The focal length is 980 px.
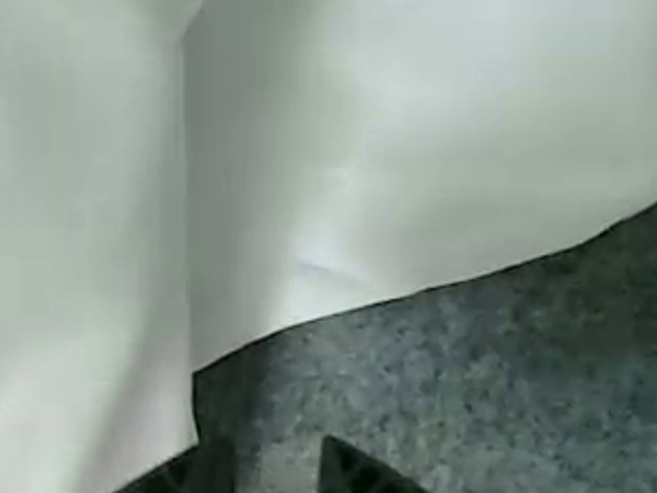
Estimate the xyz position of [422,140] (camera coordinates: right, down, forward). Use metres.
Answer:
(0.015, -0.017, 0.160)

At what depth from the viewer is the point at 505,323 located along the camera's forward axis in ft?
0.550

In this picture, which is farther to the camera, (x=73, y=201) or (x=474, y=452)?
(x=474, y=452)

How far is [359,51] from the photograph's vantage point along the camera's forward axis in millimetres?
158

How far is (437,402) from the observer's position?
171 mm

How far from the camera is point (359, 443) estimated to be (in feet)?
0.570

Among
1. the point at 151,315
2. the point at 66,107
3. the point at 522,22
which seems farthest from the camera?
the point at 522,22

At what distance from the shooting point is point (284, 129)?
0.162m

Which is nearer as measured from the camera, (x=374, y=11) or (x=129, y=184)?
(x=129, y=184)

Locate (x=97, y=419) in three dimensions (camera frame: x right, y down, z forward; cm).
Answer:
(-3.1, 2.3, 12.9)

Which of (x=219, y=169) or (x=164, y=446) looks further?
(x=219, y=169)

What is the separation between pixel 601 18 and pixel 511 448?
0.233 ft

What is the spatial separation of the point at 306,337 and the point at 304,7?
0.185 feet

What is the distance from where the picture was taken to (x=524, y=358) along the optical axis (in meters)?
0.167

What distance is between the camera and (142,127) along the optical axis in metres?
0.111

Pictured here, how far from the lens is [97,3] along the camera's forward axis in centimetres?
9.9

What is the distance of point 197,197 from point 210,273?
13mm

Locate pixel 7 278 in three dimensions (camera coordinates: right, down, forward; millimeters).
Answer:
(-36, 4, 110)

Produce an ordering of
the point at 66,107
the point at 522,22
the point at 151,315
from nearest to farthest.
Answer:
the point at 66,107
the point at 151,315
the point at 522,22

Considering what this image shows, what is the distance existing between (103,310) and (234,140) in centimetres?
5.1

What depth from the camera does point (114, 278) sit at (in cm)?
11.9

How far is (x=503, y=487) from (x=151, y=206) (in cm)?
8.6
